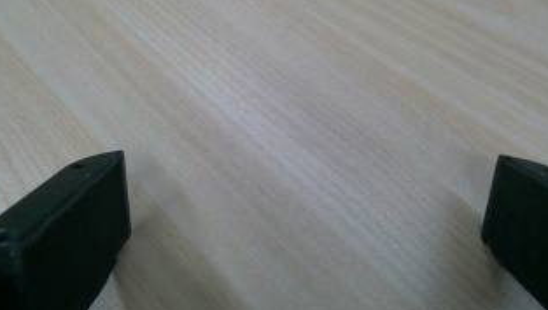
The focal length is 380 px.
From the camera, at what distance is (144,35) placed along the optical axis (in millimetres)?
127

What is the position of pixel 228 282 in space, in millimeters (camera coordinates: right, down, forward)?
(-11, 32, 96)

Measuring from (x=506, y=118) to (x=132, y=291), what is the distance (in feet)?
0.384

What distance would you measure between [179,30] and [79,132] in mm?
47

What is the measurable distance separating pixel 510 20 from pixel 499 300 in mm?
95

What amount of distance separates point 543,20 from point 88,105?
0.156m

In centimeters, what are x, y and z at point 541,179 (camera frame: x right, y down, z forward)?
(5.0, 0.5, 7.2)

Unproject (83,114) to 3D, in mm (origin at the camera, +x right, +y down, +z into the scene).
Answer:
(-58, -12, 114)

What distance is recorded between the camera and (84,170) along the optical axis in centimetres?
7.0

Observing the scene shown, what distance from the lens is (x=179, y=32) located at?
12.8 centimetres

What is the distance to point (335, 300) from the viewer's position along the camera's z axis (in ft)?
0.309

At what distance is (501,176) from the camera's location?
8.2 cm

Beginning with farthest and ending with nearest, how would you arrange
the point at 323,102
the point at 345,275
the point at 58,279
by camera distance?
1. the point at 323,102
2. the point at 345,275
3. the point at 58,279

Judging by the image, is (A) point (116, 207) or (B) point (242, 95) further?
(B) point (242, 95)

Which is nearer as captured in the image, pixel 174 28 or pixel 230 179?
pixel 230 179

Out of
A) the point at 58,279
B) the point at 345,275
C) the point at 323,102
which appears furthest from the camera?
the point at 323,102

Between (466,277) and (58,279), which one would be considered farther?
(466,277)

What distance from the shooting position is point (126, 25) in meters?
0.128

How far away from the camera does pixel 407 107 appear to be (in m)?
0.117

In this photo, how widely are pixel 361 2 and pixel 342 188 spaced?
0.232ft

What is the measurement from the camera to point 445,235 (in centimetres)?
10.1

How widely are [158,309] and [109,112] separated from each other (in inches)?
2.32

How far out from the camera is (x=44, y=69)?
12.1 centimetres
